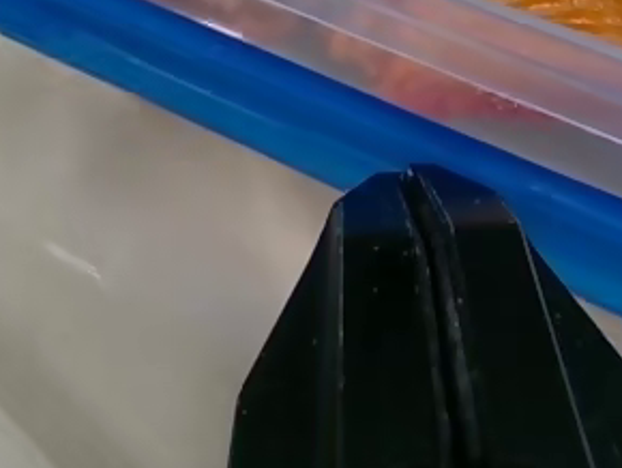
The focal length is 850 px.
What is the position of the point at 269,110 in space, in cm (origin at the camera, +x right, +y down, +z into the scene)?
(-0.5, -1.6, 11.2)

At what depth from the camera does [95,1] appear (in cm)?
11.8

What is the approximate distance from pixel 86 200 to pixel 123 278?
0.022 meters

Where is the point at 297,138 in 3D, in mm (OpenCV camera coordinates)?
(-2, -13, 111)

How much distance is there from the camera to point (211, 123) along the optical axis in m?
0.117

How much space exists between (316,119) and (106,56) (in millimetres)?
33

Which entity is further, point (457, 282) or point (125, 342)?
point (125, 342)

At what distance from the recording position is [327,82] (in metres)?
0.109

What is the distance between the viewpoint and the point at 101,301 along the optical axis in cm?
17.9

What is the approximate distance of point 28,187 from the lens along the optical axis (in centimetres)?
19.4

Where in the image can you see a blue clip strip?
[402, 157]

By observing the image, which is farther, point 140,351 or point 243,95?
point 140,351

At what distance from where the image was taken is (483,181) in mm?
103

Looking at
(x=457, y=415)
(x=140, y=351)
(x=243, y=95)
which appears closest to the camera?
(x=457, y=415)

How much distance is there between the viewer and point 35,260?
0.606ft

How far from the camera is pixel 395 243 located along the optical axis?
7.4 cm

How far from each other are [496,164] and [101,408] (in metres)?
0.099
